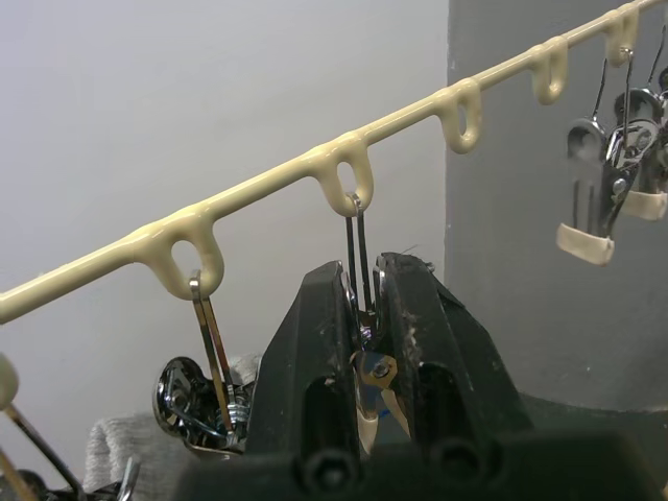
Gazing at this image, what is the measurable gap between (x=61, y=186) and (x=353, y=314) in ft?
2.40

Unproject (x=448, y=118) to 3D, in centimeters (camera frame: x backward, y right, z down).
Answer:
(-13.5, 3.8, -4.3)

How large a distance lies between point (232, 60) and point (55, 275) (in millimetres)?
708

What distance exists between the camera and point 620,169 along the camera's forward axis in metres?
0.17

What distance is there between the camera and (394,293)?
81mm

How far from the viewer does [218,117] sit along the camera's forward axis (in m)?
0.72

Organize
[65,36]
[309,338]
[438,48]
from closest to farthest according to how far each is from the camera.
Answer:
[309,338]
[65,36]
[438,48]

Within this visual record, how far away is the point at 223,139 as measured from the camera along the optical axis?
0.74 meters

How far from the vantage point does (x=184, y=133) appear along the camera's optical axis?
0.71 metres

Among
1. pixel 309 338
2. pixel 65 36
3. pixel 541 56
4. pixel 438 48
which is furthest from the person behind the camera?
pixel 438 48

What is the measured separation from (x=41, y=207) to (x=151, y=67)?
11.33 inches

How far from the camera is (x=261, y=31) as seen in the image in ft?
2.30

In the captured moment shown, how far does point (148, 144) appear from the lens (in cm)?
69.6

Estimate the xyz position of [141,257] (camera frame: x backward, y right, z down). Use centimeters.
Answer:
(-8.9, -4.1, 0.2)

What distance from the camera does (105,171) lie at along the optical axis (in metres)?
0.68

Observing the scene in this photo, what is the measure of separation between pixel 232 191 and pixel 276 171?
0.43 inches

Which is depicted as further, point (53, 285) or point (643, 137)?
point (643, 137)

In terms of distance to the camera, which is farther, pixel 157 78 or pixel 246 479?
pixel 157 78

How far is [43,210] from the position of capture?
66.5 centimetres

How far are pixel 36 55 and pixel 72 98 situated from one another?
6.7 centimetres

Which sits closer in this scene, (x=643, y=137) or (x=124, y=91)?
(x=643, y=137)

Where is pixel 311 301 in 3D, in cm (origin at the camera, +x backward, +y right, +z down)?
(-8.4, -0.4, 1.0)

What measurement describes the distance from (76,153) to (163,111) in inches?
6.00
